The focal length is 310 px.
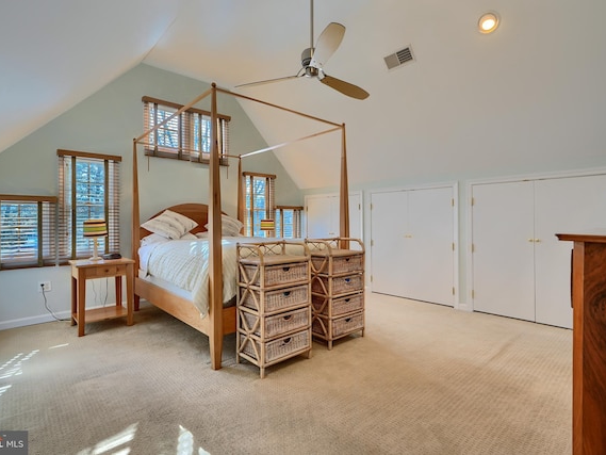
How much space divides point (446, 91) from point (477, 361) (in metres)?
2.74

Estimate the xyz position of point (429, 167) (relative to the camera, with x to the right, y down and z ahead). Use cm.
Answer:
(179, -84, 442)

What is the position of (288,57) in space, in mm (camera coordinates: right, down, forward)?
(-196, -2183, 3948)

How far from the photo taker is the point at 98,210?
3.86m

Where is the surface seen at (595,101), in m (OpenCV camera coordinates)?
(2.68, -1.15, 2.90)

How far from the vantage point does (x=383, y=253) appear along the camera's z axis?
16.7 feet

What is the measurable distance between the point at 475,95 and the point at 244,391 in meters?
3.58

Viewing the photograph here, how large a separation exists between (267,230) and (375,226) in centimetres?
183

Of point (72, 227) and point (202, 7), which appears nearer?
point (202, 7)

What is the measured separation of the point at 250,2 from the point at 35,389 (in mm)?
3681

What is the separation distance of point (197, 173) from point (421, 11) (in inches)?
140

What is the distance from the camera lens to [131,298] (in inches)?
136

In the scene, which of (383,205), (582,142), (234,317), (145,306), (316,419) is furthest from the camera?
(383,205)

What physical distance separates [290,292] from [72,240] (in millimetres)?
2956

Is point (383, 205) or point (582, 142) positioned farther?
point (383, 205)

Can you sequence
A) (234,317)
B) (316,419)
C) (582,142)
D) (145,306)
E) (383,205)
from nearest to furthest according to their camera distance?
(316,419) < (234,317) < (582,142) < (145,306) < (383,205)

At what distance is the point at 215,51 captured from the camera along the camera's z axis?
3919 millimetres

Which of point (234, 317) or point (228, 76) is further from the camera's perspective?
point (228, 76)

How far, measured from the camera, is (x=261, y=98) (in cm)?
500

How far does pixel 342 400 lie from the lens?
2.01 metres

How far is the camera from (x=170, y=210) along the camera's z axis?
14.4 ft

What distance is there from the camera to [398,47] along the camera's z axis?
326 cm

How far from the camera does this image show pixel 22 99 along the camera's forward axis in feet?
7.10
